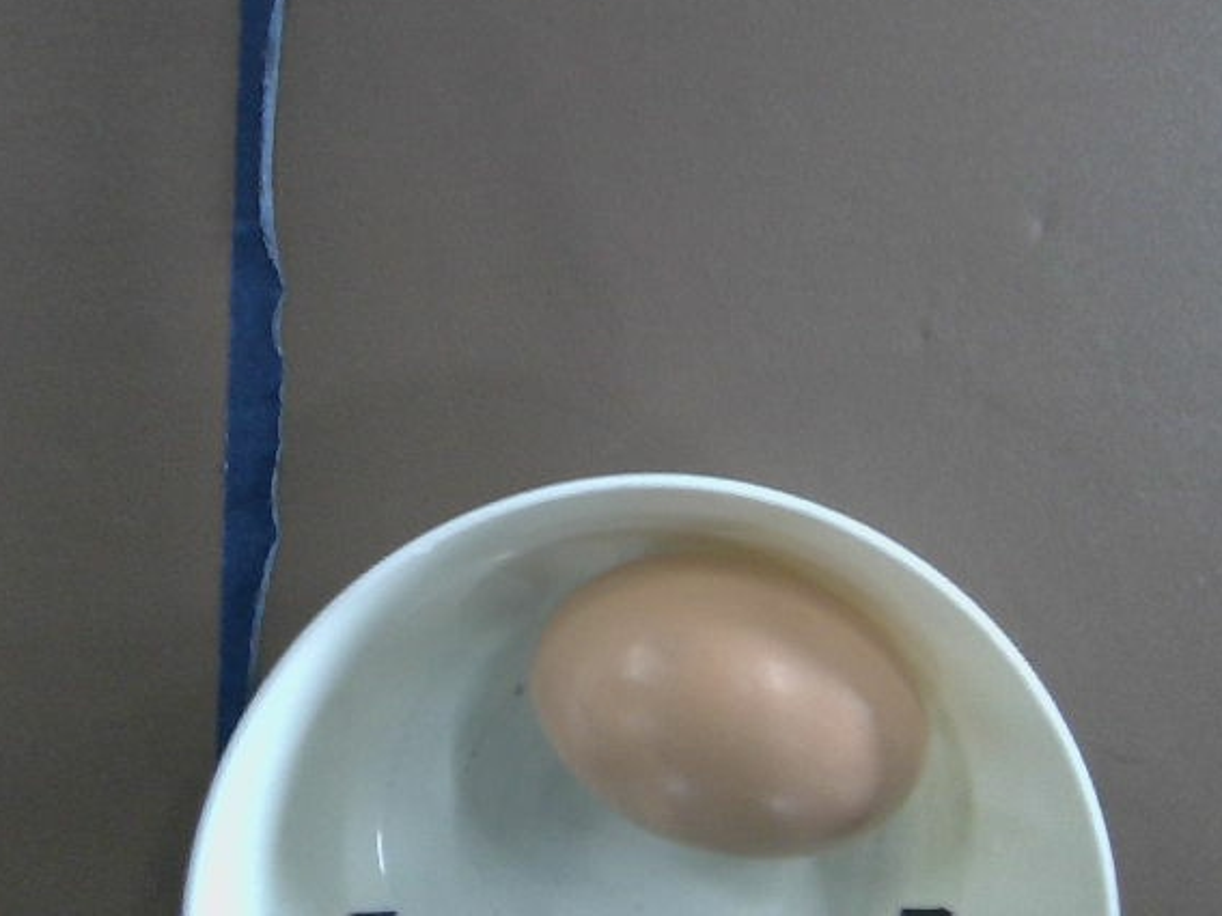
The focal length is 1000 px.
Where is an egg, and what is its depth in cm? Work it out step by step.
Pixel: (727, 701)
Endpoints: (572, 595), (884, 815)
Apparent span = √((884 - 572)² + (815 - 595)²) = 382 px
True span ≈ 5.9 cm
Distance from the camera = focal length × true span / apparent span = 1000 × 5.9 / 382 = 15.4 cm
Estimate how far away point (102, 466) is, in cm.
18.2
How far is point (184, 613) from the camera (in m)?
0.18
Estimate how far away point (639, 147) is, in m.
0.19
